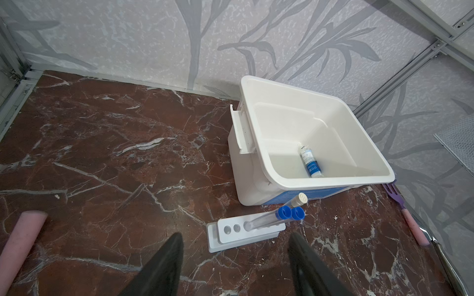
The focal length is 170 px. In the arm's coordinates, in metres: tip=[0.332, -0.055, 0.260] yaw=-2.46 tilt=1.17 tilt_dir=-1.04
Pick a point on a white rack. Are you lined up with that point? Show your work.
White rack: pixel (241, 231)
Going straight down, the gripper lands at: (183, 274)
Gap right in the picture ≈ 0.086 m
Gap up in the picture ≈ 0.059 m
Picture right, in the arm's axes = (cos(yaw), sin(yaw)) = (cos(-2.46), sin(-2.46)) = (-0.777, -0.630)
Picture up, in the arm's axes = (-sin(yaw), cos(yaw)) = (0.630, -0.777)
Move = gap right * picture right + gap up * picture up = 0.086 * (-0.777, -0.630) + 0.059 * (0.630, -0.777) = (-0.030, -0.100) m
Target = tip + move = (0.332, -0.055) + (-0.030, -0.100) = (0.302, -0.155) m
Distance to move = sqrt((-0.030)^2 + (-0.100)^2) = 0.104 m
Lined up (within 0.02 m)? 0.104 >= 0.02, so no
